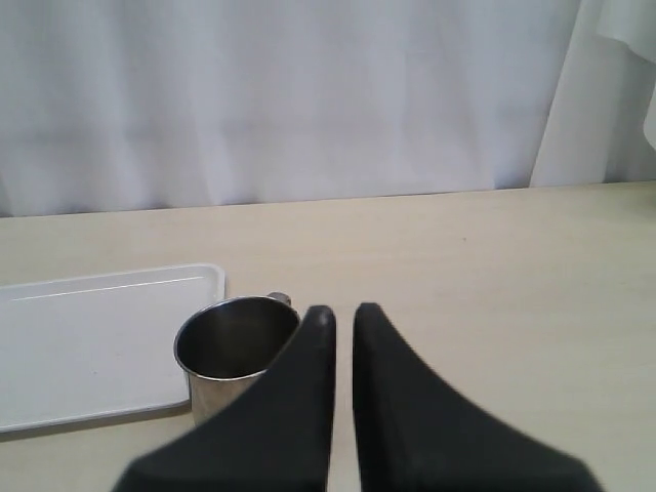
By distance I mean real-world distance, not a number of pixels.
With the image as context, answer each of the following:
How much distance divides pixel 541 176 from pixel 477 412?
754mm

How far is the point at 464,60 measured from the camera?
656 millimetres

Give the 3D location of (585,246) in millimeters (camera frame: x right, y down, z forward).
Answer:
(305, 24, 601)

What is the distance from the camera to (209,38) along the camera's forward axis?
24.59 inches

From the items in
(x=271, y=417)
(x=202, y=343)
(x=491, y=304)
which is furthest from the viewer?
(x=491, y=304)

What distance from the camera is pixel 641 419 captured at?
371 millimetres

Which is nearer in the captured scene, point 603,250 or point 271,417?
point 271,417

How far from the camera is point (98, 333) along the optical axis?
1.576ft

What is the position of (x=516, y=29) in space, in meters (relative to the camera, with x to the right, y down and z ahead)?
(0.237, -0.247, 0.641)

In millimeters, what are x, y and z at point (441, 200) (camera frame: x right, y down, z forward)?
(165, -37, 730)

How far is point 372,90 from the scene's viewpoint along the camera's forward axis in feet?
2.19

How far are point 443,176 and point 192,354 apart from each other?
0.50 meters

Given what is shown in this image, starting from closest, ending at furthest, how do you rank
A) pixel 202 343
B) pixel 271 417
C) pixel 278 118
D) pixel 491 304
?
1. pixel 271 417
2. pixel 202 343
3. pixel 491 304
4. pixel 278 118

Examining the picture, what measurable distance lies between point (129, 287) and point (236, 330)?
0.22 m

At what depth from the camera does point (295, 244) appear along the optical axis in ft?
2.05

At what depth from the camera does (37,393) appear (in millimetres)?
412

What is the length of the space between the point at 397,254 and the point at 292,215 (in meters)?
0.17

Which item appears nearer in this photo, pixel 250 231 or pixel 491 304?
pixel 491 304

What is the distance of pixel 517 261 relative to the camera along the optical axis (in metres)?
0.57

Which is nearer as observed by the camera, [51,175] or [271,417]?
[271,417]

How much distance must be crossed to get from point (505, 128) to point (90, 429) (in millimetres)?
611

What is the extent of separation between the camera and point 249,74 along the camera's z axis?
64.9 centimetres

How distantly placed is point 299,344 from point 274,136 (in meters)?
0.62
